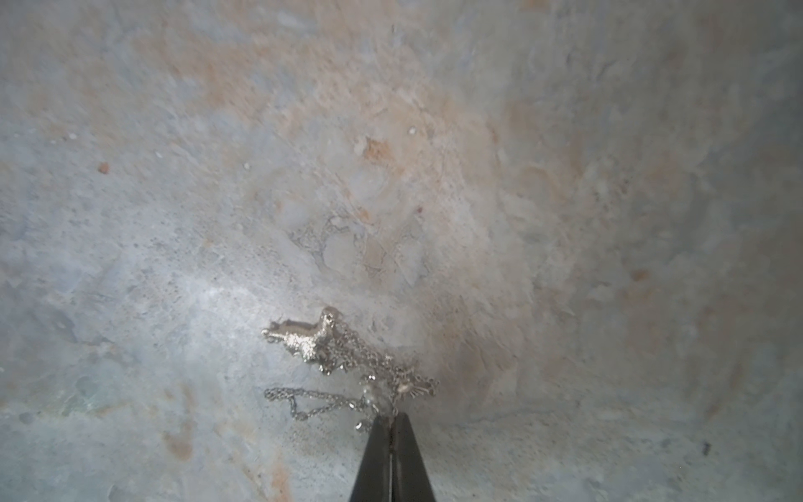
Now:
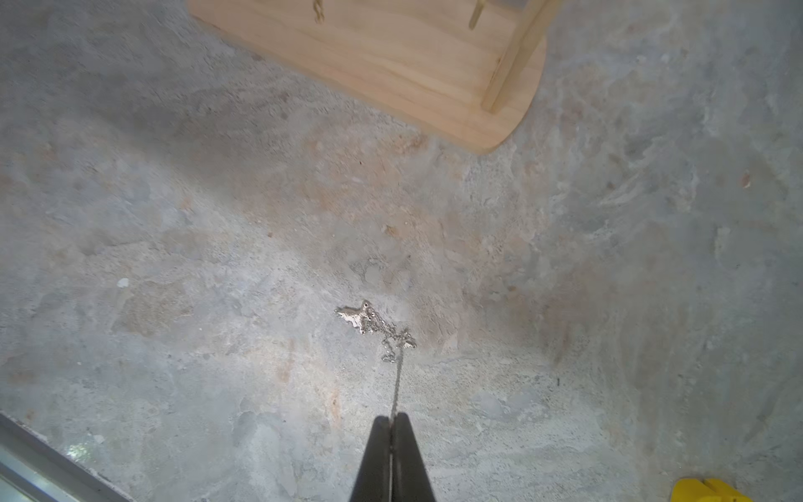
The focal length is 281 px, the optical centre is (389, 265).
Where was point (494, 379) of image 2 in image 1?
[585, 445]
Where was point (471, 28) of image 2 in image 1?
out of view
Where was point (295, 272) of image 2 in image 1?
[171, 251]
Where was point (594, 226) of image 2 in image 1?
out of view
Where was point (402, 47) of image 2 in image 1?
out of view
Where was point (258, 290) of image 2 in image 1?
[101, 292]
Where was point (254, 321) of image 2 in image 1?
[104, 353]
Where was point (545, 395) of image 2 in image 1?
[676, 472]
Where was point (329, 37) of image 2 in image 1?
out of view
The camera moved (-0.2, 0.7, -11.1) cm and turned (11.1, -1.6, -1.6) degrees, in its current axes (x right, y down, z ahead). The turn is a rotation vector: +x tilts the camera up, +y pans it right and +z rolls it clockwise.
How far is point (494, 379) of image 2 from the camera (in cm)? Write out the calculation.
Same point in image 1: (585, 445)
Lens distortion: small, but non-square pixels can throw off triangulation
Estimated depth ≈ 19.8 cm
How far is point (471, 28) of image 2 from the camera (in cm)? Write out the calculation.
Same point in image 1: out of view, so can't triangulate
Estimated depth ≈ 19.7 cm
